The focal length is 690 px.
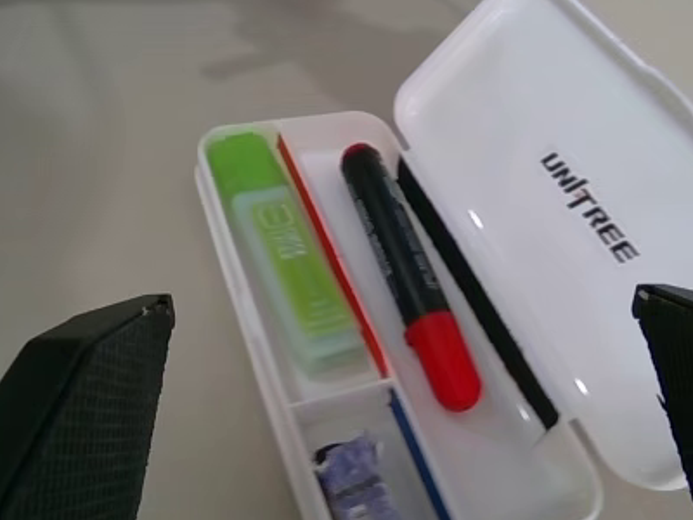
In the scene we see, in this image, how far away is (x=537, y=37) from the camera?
26.7 cm

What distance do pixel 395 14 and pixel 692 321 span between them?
362 mm

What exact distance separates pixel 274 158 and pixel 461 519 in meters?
0.163

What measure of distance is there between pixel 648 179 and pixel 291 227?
0.421ft

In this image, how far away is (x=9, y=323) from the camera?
0.244 m

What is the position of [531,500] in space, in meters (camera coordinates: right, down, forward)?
(0.059, 0.076, 0.216)

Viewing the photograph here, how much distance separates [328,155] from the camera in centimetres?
31.4

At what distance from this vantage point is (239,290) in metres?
0.256

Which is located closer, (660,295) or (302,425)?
(660,295)

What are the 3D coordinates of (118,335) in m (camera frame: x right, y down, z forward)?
(-0.027, 0.009, 0.082)

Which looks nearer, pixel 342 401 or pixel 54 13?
pixel 342 401

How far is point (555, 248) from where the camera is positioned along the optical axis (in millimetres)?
248

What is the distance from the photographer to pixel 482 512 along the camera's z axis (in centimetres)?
21.3

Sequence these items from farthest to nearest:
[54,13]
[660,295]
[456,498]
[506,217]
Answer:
[54,13]
[506,217]
[456,498]
[660,295]

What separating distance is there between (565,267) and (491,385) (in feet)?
0.164

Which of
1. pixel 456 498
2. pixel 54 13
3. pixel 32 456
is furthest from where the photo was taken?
pixel 54 13

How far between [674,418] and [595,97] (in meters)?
0.180

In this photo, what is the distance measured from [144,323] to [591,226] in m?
0.188

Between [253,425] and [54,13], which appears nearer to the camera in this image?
[253,425]

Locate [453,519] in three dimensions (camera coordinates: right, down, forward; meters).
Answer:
(0.033, 0.079, 0.208)

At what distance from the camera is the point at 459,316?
26.3cm

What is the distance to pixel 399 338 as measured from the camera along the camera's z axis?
0.836ft

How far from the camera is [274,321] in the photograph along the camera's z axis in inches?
9.94
